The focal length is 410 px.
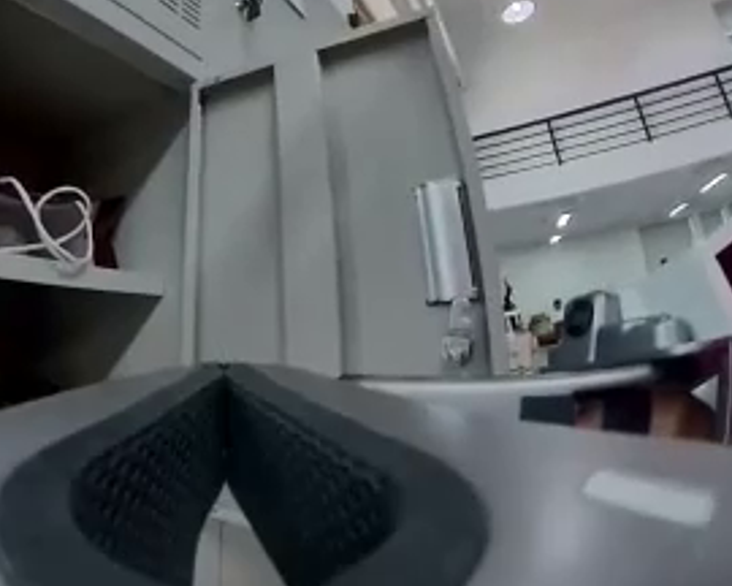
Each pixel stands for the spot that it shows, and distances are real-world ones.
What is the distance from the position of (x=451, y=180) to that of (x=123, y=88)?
0.344 metres

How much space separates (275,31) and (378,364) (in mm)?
514

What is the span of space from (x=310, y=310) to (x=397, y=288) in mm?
67

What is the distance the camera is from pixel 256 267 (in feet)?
1.119

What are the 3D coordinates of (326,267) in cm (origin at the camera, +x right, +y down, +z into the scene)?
(-2.9, -1.9, 31.6)

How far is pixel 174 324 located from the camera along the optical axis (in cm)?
36.5

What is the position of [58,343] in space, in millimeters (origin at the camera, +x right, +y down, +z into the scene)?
(-375, 87, 434)

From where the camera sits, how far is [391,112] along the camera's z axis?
32.6cm

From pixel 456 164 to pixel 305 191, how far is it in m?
0.120

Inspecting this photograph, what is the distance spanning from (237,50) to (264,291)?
324 mm

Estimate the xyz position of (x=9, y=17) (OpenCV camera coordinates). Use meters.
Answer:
(-0.282, -0.213, 0.194)

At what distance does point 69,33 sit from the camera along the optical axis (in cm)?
23.7

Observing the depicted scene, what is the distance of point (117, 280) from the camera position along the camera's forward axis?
325mm

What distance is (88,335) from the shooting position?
41.7 centimetres

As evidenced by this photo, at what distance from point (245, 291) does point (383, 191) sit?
0.469ft

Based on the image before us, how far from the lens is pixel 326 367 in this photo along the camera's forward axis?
31.2 cm

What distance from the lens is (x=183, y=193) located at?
0.364m

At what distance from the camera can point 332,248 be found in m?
0.314
